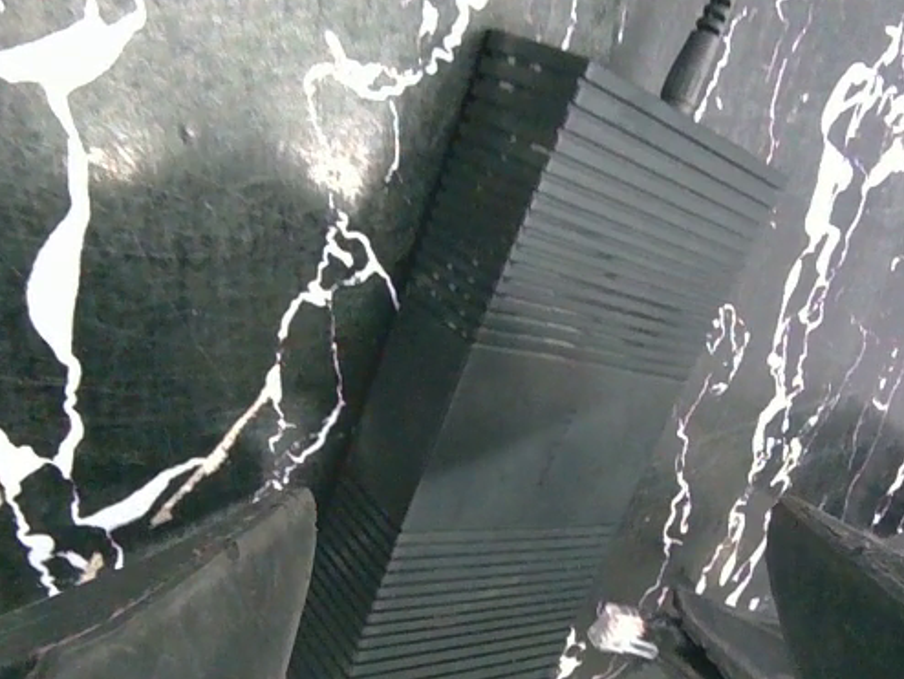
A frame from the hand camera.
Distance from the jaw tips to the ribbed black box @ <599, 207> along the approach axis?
3.7 centimetres
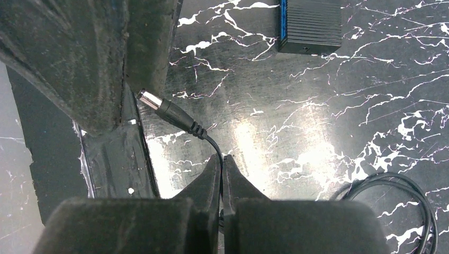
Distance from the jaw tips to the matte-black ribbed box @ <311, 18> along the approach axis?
18.0 centimetres
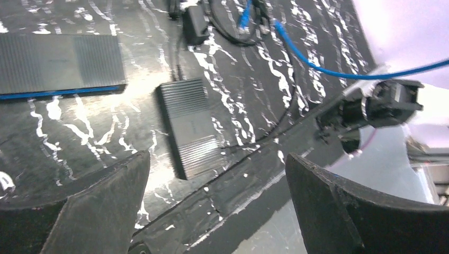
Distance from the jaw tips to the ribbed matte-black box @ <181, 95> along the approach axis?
16.3 centimetres
